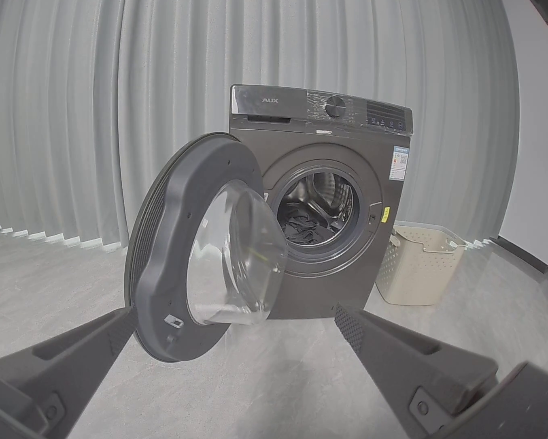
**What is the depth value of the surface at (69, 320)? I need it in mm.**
~564 millimetres

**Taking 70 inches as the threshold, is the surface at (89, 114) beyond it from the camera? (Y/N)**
N

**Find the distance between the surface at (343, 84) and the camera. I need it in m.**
~1.008 metres

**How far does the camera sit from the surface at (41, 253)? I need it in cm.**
~85.2 centimetres

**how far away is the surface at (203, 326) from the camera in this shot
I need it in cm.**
~35.0 centimetres

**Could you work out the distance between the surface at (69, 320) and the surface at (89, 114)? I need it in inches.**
~41.6 inches

